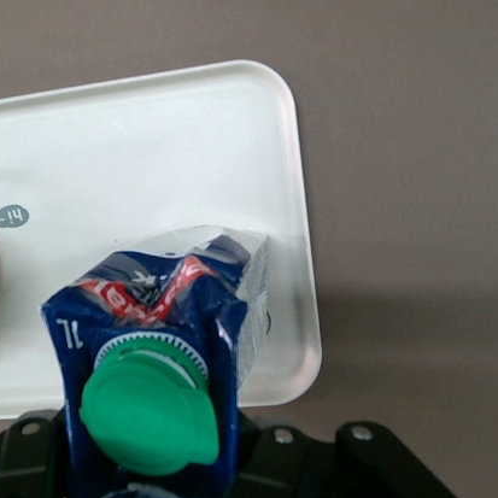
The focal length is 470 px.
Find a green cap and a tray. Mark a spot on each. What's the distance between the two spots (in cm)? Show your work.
Green cap: pixel (148, 409), depth ≈ 11.5 cm
Tray: pixel (70, 174), depth ≈ 32.4 cm
Gap in the image plane ≈ 10.8 cm
Depth gap = 32.4 − 11.5 = 20.9 cm
Total distance = √(gap in the image plane² + depth gap²) = √(10.8² + 20.9²) = 23.5 cm
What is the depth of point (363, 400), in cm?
30.3
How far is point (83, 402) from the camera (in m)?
0.120
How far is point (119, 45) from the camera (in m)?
0.316
